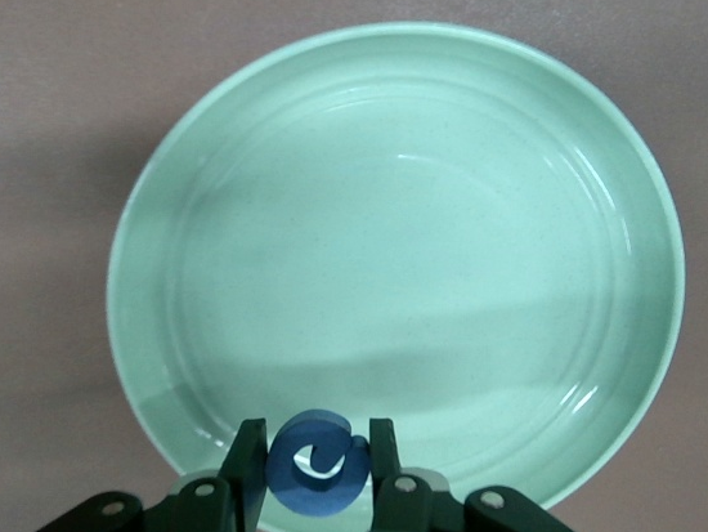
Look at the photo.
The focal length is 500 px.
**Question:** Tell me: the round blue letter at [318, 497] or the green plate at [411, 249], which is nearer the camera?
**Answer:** Going with the round blue letter.

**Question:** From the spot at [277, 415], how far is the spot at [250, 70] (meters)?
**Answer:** approx 0.131 meters

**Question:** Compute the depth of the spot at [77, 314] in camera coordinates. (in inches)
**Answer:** 7.6 inches from the camera.

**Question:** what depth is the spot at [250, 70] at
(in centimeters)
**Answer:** 14.3 centimeters or so.

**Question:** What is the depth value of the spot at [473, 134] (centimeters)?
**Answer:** 17.1 centimeters, roughly.

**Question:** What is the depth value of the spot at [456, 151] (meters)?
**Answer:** The spot at [456, 151] sits about 0.174 meters away.

